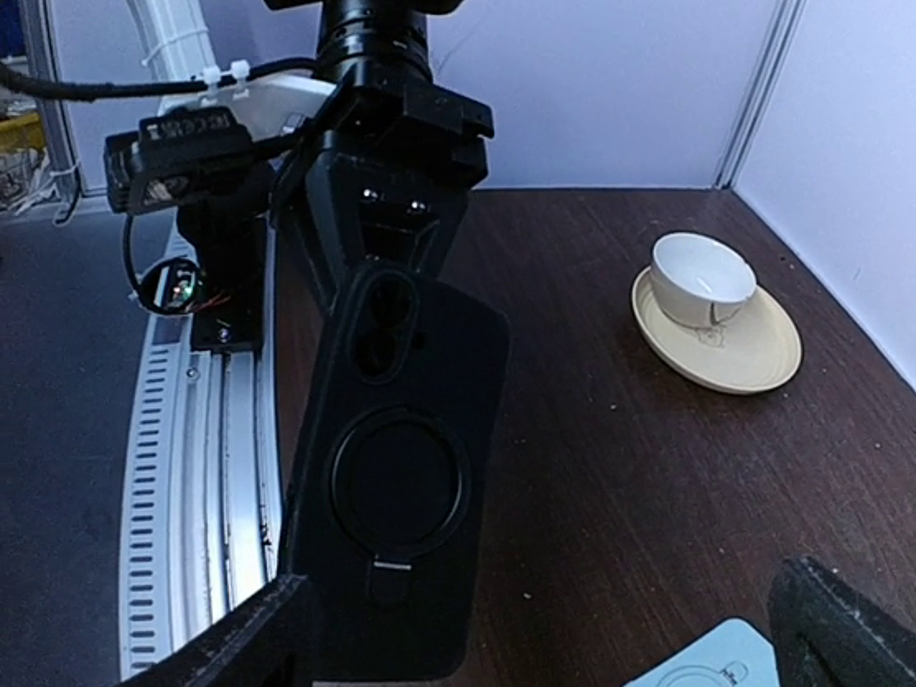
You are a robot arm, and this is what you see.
approach-axis distance from fingertips to the black case near <394, 472> (metres): 0.082
the black case near <394, 472> lateral offset from the fingertips (metres): 0.050 to the left
